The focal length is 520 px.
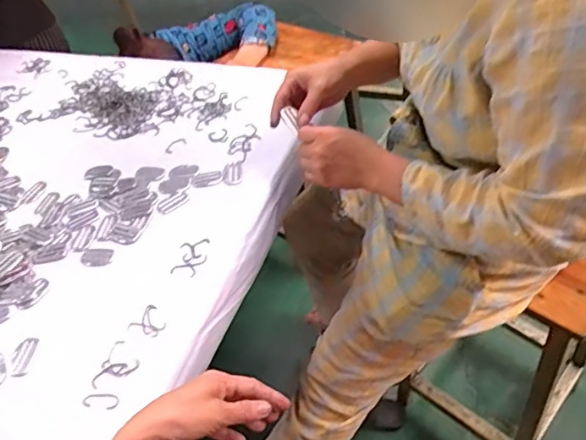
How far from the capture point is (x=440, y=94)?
0.564m

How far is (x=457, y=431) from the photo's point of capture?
1197 mm

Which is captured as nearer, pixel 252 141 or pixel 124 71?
pixel 252 141

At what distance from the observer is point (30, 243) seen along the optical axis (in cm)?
70.4

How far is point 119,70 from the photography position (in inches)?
40.05

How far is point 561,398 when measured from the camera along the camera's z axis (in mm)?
1119

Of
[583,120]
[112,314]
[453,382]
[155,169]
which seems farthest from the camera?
[453,382]

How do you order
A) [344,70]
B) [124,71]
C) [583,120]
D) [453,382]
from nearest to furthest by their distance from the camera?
[583,120]
[344,70]
[124,71]
[453,382]

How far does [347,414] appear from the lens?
0.852 m

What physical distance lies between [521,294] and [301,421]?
422 mm

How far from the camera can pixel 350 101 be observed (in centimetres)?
142.3

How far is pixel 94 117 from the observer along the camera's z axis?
911mm

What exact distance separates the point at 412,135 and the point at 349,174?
11.2 cm

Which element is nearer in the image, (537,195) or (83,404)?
(537,195)

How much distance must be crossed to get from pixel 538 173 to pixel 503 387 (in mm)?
963

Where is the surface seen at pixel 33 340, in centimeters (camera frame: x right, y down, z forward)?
(-30.4, 14.1, 60.6)

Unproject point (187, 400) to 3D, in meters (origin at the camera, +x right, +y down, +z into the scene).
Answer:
(-0.093, 0.160, 0.458)

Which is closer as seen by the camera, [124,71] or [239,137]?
[239,137]

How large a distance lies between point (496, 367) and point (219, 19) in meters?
1.163

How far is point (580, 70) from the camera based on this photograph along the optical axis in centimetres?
39.9

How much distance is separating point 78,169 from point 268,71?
0.363 meters

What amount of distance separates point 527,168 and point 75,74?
879 millimetres

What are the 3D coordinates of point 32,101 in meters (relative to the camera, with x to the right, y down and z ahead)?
(-0.493, -0.225, 0.981)
